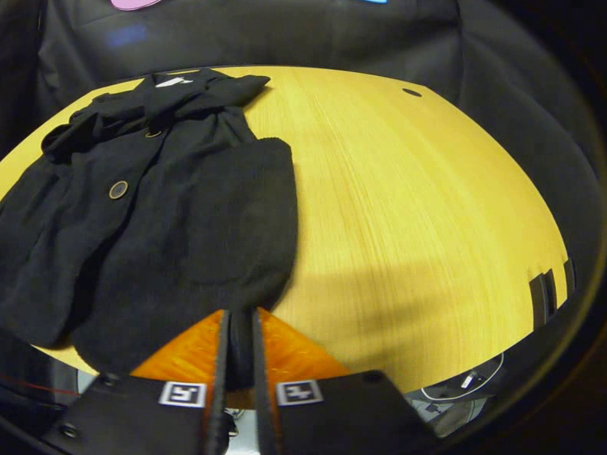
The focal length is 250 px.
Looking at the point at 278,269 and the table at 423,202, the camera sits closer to the point at 278,269.
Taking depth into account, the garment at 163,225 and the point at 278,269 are 90 millimetres apart.
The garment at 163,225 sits 160 millimetres from the camera.
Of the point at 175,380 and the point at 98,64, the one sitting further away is the point at 98,64.
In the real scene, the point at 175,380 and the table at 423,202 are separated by 257 millimetres, point to point.
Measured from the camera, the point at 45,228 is 132 millimetres away.
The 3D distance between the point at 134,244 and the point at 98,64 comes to 1021 millimetres.
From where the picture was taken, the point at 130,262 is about 137 millimetres away.
